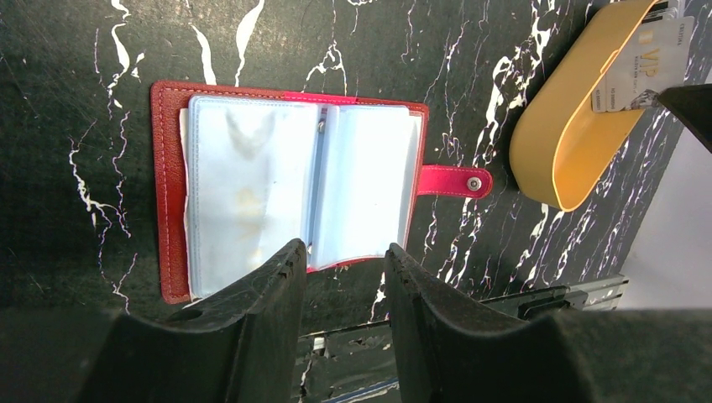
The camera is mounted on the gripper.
Operator: Is the cards seen at (643,63) left or right of the robot hand?
Robot: right
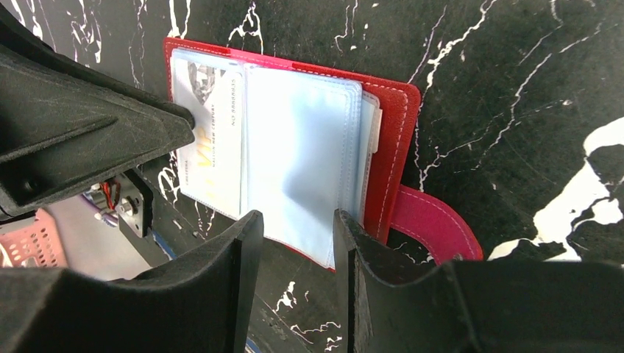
Operator: Is the card seen at (209,125) left or right of the robot hand?
Robot: left
